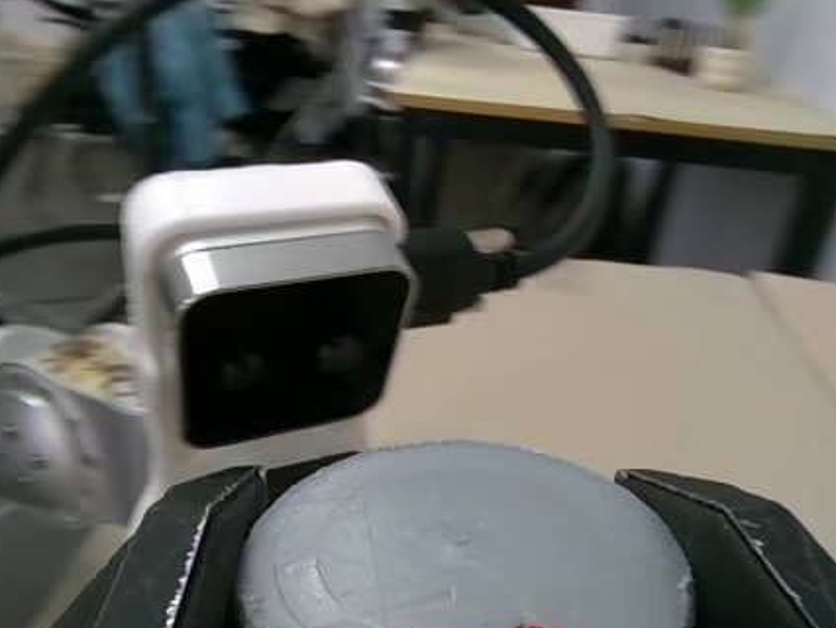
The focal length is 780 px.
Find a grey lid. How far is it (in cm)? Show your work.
Position in the image: (454, 540)
Endpoints: (242, 619), (691, 619)
Apparent size = 691 - 242 = 449 px
True size ≈ 4.2 cm
Depth = focal length * true size / apparent size = 780 * 4.2 / 449 = 7.3 cm
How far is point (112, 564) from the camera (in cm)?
7.0
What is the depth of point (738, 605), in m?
0.07
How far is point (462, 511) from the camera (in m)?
0.08
